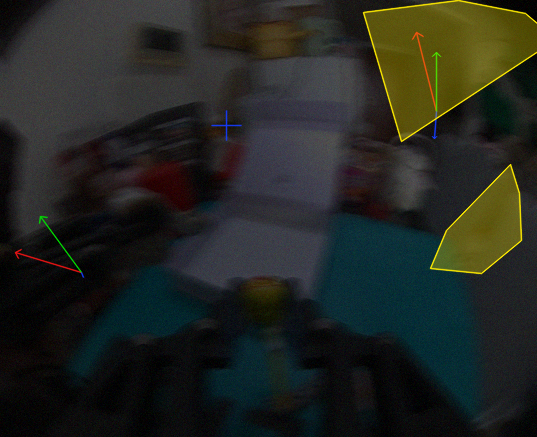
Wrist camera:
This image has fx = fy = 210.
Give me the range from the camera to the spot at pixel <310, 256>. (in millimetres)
Approx. 352 millimetres.

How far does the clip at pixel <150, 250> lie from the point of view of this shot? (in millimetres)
Approx. 140 millimetres.

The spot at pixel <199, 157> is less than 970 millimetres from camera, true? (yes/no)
Yes.

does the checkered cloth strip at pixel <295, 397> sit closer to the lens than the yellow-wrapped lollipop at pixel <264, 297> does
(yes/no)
No.

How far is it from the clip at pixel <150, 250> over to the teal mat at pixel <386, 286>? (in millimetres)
Approx. 325 millimetres.

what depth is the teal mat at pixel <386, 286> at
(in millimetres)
Approx. 282 millimetres.

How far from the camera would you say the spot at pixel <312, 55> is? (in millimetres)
Approx. 710 millimetres.

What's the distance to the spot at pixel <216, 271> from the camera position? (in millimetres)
Approx. 341 millimetres.

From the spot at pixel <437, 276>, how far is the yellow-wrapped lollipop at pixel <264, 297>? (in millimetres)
Approx. 355 millimetres.

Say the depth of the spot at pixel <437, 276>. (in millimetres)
Approx. 266 millimetres.

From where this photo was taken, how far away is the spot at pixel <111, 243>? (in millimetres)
Approx. 92 millimetres.

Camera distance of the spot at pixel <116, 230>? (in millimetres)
Approx. 105 millimetres.

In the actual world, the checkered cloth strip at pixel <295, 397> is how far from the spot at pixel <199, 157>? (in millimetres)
Approx. 488 millimetres.

